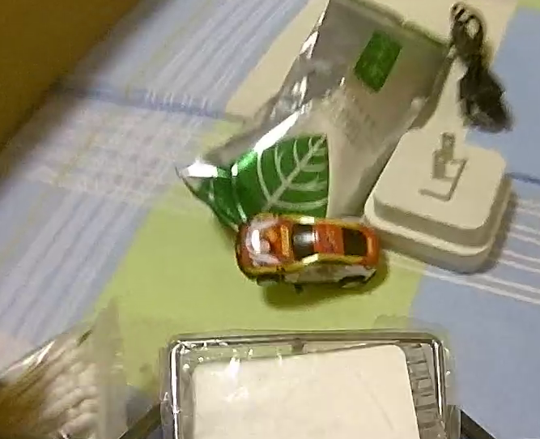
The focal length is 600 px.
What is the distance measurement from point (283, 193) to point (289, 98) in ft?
0.21

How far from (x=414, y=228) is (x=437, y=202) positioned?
0.054ft

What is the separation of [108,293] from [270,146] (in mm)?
111

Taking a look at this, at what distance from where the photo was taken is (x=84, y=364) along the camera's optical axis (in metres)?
0.21

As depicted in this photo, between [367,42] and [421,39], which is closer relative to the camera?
[367,42]

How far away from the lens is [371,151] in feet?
1.01

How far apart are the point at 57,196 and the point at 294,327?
0.564 feet

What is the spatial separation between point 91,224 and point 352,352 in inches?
9.31

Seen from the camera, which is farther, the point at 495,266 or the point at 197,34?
the point at 197,34

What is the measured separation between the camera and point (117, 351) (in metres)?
0.22

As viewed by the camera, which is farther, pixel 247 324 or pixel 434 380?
pixel 247 324

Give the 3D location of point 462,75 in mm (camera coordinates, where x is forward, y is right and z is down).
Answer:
(363, 120, -92)

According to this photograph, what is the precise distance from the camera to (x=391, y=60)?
0.33 m

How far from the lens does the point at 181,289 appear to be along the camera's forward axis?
297 millimetres

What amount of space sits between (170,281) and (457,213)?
143mm

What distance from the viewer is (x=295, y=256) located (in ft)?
0.86

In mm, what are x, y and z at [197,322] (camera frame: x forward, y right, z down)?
(284, -35, 49)

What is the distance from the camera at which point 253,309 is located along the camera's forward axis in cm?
28.4

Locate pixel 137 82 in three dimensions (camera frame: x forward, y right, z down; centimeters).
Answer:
(40.8, -9.2, -9.6)

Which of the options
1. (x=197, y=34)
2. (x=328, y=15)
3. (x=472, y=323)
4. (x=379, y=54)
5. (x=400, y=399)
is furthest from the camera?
(x=197, y=34)

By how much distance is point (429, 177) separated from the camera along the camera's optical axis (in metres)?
0.28

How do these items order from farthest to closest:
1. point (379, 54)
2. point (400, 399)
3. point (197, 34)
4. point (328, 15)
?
point (197, 34), point (328, 15), point (379, 54), point (400, 399)

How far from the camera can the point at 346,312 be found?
276 millimetres
